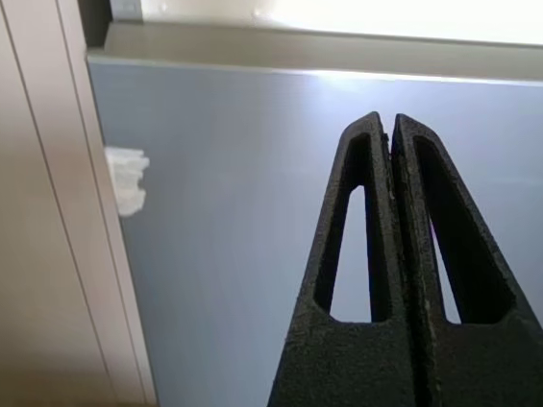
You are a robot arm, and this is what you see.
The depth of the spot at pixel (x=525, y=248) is 70.0 centimeters.
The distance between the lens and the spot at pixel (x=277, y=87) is 54.6 centimeters.
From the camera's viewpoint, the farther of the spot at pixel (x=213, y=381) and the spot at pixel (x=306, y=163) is the spot at pixel (x=213, y=381).
